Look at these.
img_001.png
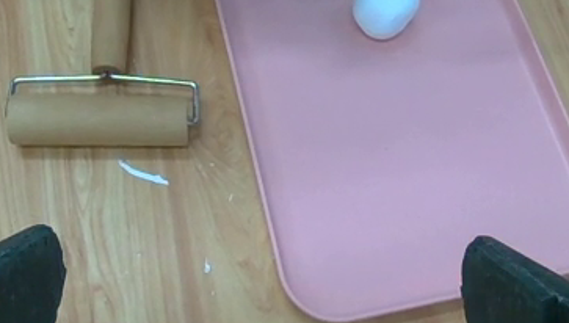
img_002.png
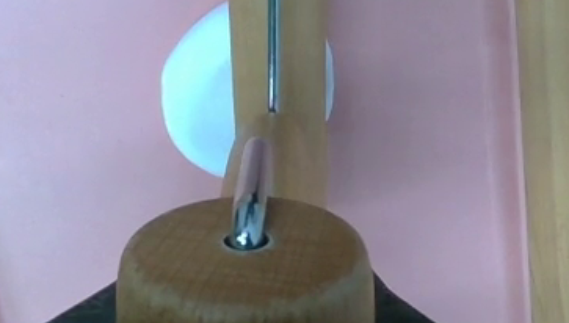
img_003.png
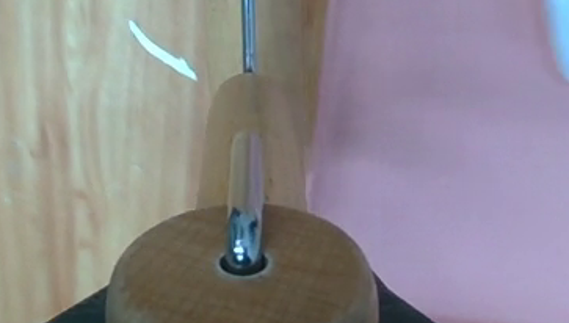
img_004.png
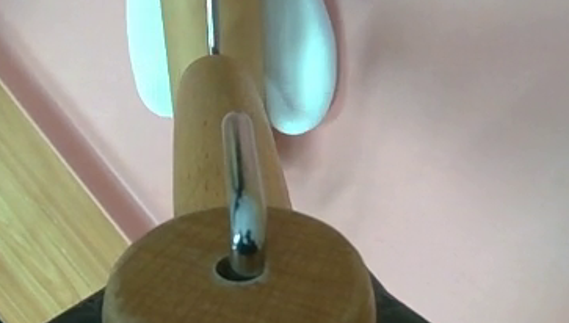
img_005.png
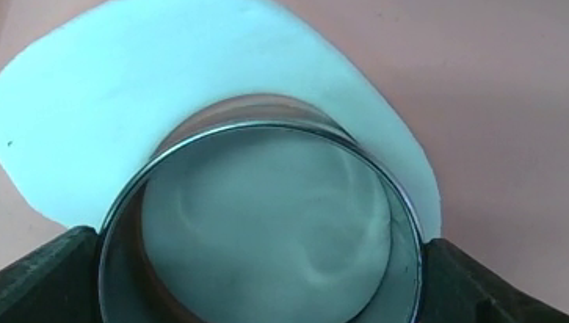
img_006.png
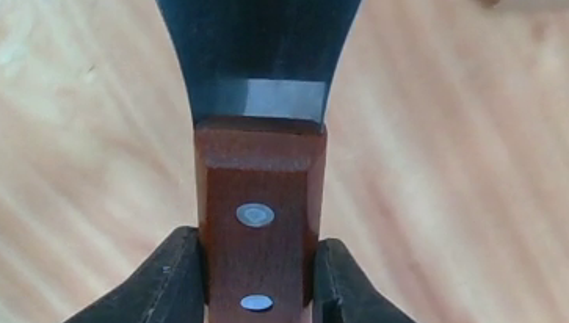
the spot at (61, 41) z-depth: 25.0 cm
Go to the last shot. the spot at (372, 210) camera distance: 31.5 cm
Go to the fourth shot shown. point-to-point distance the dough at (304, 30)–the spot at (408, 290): 9.7 cm
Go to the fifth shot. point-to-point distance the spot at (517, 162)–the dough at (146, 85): 9.5 cm
